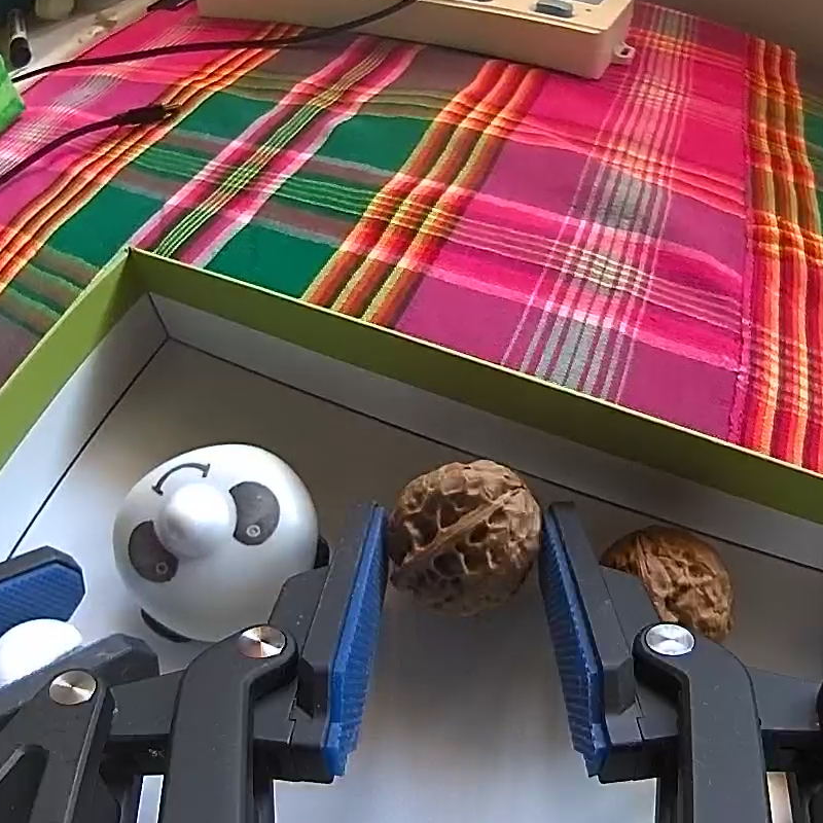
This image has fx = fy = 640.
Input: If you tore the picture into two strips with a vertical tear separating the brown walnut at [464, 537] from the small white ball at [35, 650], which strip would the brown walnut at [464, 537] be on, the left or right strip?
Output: right
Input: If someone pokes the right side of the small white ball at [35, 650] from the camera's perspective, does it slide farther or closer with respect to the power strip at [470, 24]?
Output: farther
